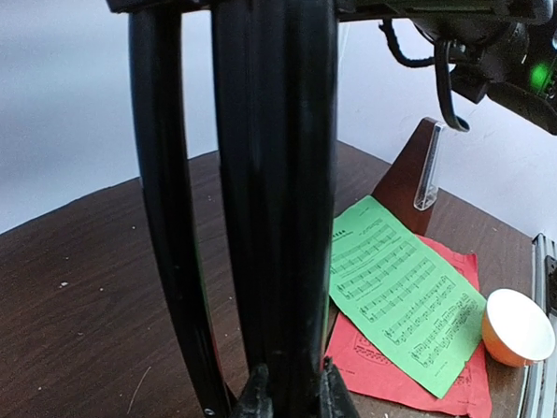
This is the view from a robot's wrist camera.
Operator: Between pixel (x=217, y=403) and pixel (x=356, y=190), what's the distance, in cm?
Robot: 57.0 centimeters
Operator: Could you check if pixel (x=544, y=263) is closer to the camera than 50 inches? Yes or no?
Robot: Yes
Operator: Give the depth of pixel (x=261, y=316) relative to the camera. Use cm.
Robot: 6.6 centimeters
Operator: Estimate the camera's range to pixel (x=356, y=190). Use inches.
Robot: 24.7 inches
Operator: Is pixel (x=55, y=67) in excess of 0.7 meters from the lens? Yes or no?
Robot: No
